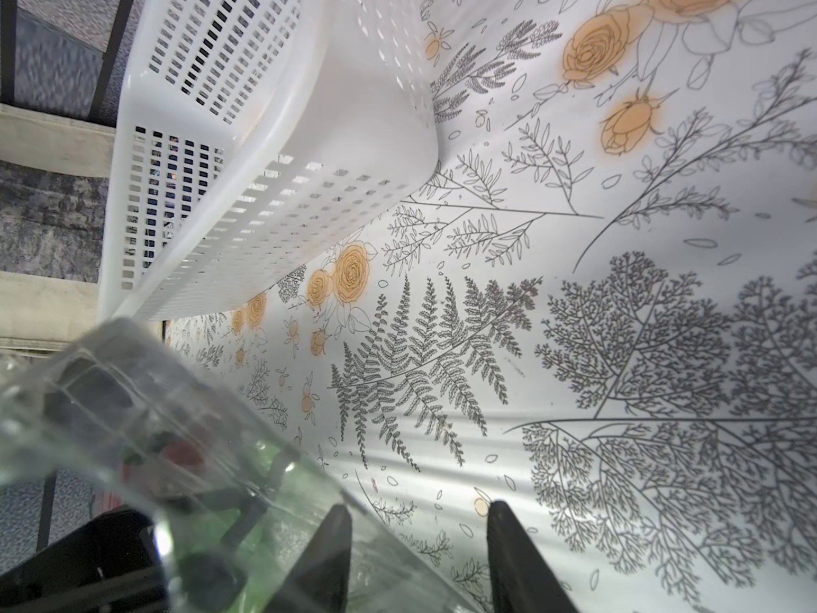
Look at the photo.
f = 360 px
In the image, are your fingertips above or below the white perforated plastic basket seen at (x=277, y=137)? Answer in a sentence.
In the image, the fingertips are below the white perforated plastic basket seen at (x=277, y=137).

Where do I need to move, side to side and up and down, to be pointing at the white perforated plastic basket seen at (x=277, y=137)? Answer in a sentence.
Move the gripper 43mm to the left and 86mm up.

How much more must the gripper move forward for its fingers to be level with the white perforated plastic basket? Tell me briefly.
58mm.

